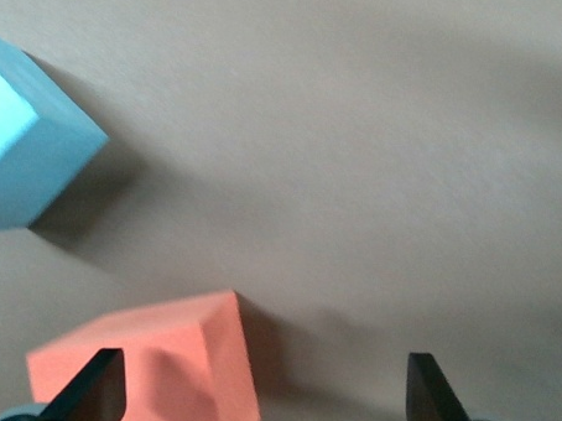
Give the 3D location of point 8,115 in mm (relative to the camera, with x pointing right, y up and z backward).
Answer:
(-93, 32, -165)

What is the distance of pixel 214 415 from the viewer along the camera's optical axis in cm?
15.7

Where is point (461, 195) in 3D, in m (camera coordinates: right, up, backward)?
(0.080, 0.007, -0.211)

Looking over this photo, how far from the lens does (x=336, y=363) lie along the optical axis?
21.5 cm

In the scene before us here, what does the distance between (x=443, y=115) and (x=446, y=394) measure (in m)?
0.129

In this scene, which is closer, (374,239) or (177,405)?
(177,405)

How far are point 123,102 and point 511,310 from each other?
19.9 cm

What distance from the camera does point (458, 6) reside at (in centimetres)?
21.0

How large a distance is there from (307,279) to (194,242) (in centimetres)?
5.4

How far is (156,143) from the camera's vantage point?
0.726 ft

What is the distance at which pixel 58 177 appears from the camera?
205 millimetres

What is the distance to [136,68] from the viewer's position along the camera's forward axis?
222 millimetres

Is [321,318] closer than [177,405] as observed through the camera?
No

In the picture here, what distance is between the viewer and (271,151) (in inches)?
8.55

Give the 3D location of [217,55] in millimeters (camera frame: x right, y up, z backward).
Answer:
(-29, 71, -219)

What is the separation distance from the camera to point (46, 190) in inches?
8.03

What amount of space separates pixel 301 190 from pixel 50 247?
119mm

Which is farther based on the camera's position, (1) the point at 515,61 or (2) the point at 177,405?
(1) the point at 515,61

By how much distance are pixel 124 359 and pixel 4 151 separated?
0.268 feet

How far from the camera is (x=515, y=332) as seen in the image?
0.209 m

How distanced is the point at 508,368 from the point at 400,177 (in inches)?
3.81
